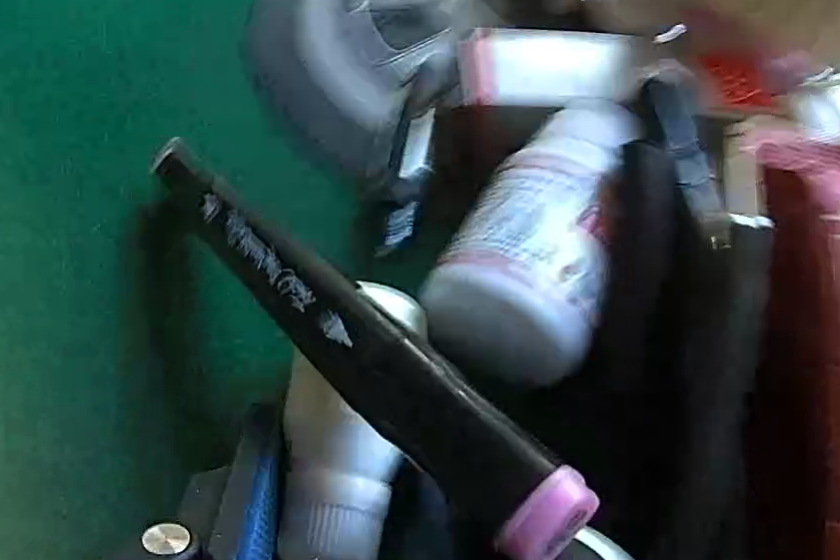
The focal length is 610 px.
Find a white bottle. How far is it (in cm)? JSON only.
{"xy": [514, 293], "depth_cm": 10.5}
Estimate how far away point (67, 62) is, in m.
0.232
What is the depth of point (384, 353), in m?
0.086
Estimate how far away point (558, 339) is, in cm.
10.6
